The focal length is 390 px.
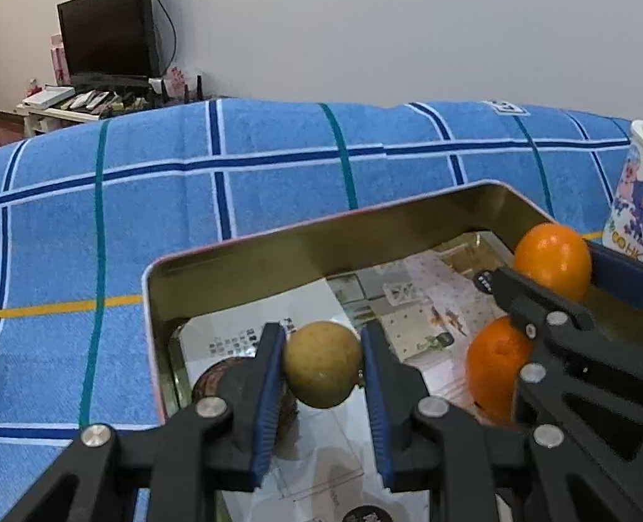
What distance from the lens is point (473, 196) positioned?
211 millimetres

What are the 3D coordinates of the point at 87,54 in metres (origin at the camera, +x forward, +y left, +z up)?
(1.441, 1.177, 1.016)

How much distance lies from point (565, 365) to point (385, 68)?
47.15 inches

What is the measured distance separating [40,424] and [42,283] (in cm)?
9.3

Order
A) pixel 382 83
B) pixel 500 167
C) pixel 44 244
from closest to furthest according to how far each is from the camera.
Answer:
pixel 44 244 → pixel 500 167 → pixel 382 83

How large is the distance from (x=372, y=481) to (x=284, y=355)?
6.7 cm

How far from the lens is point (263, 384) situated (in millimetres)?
91

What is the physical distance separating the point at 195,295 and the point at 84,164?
0.420 ft

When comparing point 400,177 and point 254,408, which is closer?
point 254,408

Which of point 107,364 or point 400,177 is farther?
point 400,177

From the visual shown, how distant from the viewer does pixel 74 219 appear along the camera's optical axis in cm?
20.0

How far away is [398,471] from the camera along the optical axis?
67 millimetres

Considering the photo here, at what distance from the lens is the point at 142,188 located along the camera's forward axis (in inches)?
8.30

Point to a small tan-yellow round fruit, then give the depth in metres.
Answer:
(322,363), 0.103 metres

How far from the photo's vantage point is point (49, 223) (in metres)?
0.197

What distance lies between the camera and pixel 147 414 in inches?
5.73

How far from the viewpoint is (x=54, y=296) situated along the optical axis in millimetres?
185

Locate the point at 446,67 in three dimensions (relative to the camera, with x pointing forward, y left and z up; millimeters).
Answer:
(1003, -379, 579)

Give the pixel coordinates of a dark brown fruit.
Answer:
(207, 380)
